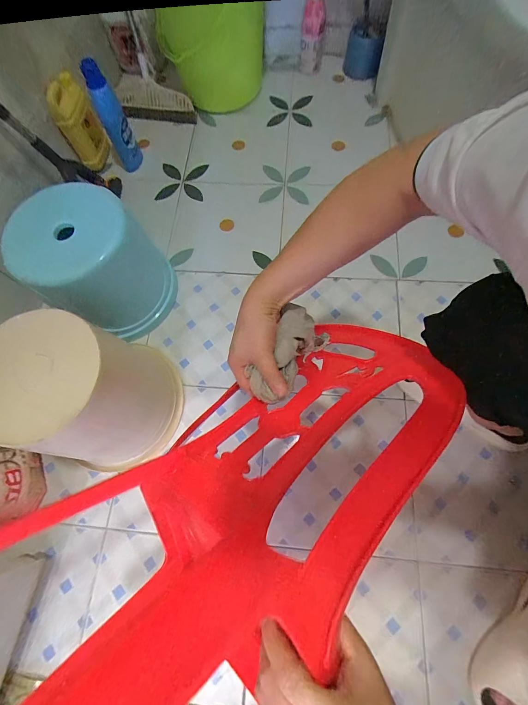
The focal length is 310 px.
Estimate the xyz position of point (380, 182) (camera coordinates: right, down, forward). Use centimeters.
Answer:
(11.6, -17.0, 30.7)

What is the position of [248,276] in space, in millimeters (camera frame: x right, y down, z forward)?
(-40, -194, 794)

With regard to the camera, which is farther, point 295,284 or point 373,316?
point 373,316

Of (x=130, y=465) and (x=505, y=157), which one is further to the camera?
(x=130, y=465)

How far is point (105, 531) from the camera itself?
2.021 ft

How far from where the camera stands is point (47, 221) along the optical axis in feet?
1.884

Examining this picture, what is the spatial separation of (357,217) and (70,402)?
1.428ft

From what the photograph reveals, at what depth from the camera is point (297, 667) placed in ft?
0.723

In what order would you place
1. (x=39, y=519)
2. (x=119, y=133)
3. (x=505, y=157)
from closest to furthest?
(x=505, y=157) < (x=39, y=519) < (x=119, y=133)

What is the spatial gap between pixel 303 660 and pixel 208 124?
1.260 metres

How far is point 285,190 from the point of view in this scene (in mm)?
865

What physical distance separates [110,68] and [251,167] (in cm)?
69.2

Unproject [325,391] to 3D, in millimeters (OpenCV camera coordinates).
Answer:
(78, 50, 392)

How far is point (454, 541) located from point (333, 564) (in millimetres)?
496

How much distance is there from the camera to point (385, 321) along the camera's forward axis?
72.5 centimetres

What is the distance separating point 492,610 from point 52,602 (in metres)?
0.787

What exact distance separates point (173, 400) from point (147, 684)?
0.515 metres

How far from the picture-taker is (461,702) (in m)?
0.502

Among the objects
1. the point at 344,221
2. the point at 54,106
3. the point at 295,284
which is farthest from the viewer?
the point at 54,106

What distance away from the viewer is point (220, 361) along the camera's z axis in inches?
28.19

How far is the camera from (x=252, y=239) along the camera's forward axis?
932 millimetres

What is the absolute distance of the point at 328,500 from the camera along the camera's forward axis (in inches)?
24.17

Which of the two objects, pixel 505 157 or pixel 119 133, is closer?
pixel 505 157
